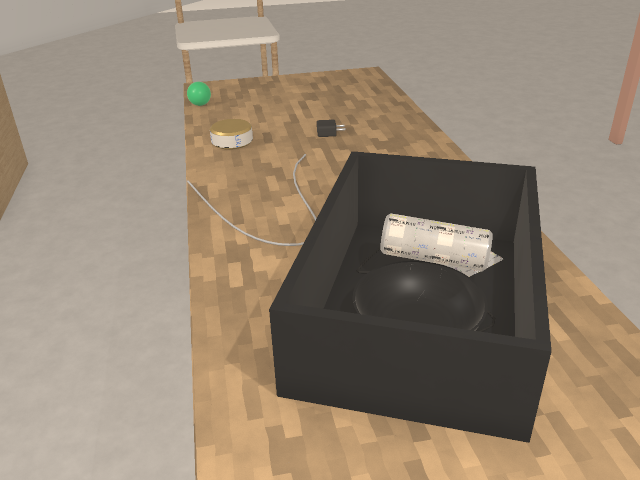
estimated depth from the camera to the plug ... 4.1 ft
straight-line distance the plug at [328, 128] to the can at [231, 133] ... 0.7 ft
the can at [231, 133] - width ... 0.3 ft
